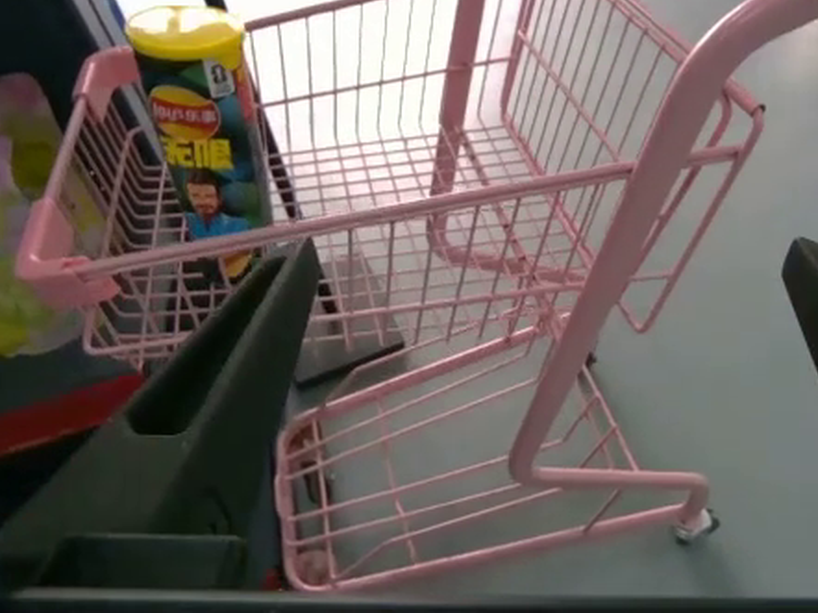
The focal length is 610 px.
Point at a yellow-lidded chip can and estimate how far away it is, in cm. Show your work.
Position in the image: (184, 37)
Opposite edges: (156, 126), (254, 110)
Size in the image = √((254 − 156)² + (126 − 110)²) = 99 px
Actual size ≈ 6.5 cm
Depth = focal length × actual size ÷ size in the image = 610 × 6.5 ÷ 99 = 40.1 cm
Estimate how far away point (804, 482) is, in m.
1.032
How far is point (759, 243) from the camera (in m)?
1.414
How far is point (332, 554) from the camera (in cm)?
84.7
